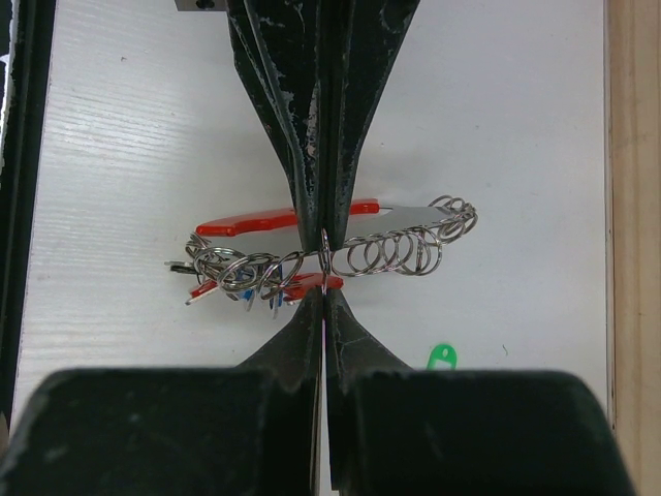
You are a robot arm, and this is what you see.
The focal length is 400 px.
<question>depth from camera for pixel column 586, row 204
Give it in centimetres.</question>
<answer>32.8 centimetres</answer>
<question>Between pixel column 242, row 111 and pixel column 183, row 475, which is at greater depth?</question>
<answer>pixel column 242, row 111</answer>
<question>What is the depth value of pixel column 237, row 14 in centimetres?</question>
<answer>11.6 centimetres</answer>
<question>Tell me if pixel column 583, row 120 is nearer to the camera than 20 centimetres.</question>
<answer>nope</answer>
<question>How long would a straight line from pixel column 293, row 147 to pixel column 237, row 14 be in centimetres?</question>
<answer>4.4 centimetres</answer>
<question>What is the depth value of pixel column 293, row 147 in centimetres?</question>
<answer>11.1 centimetres</answer>
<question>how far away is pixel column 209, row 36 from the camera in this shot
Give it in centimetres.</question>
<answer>22.9 centimetres</answer>
